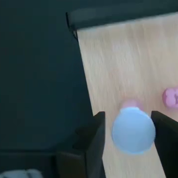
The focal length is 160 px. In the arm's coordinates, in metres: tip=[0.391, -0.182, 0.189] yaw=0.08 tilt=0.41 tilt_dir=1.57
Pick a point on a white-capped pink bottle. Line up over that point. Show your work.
White-capped pink bottle: at (134, 129)
Going straight down, the gripper lands at: (127, 117)
Offset right in the picture ≈ 0.001 m
Offset up in the picture ≈ -0.004 m
Picture right, in the arm's axes = (cos(yaw), sin(yaw)) = (cos(0.08), sin(0.08)) = (0.997, 0.080)
Picture up, in the arm's axes = (-sin(yaw), cos(yaw)) = (-0.080, 0.997)
Move = offset right * picture right + offset up * picture up = 0.001 * (0.997, 0.080) + (-0.004) * (-0.080, 0.997) = (0.001, -0.004) m
Goal = tip + move = (0.391, -0.182) + (0.001, -0.004) = (0.392, -0.186) m
Distance to move = sqrt(0.001^2 + (-0.004)^2) = 0.004 m
Lined up before moving (within 0.02 m)? 0.004 < 0.02, so yes
